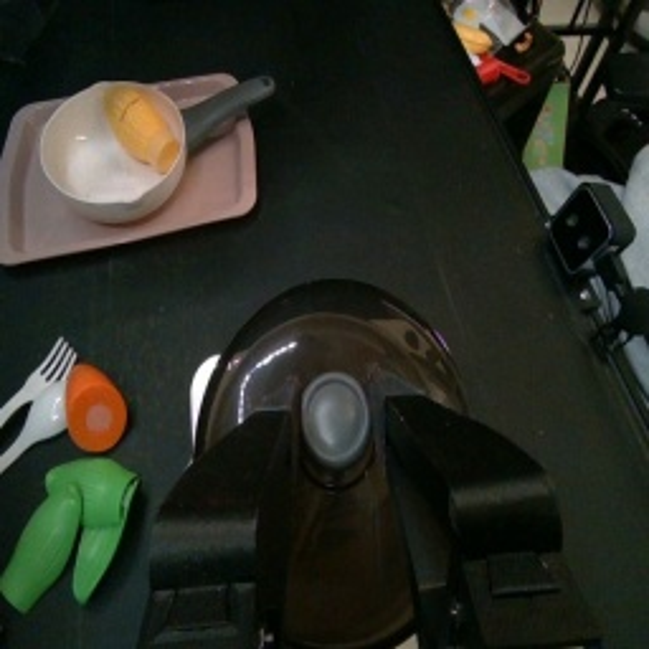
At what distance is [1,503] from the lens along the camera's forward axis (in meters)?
0.270

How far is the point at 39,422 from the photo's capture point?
28.1 centimetres

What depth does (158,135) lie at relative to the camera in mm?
350

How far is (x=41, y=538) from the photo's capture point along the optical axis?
24.0 centimetres

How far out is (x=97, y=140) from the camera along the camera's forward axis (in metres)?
0.368

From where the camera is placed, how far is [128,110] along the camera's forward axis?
1.152 feet

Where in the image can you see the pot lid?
[330,406]
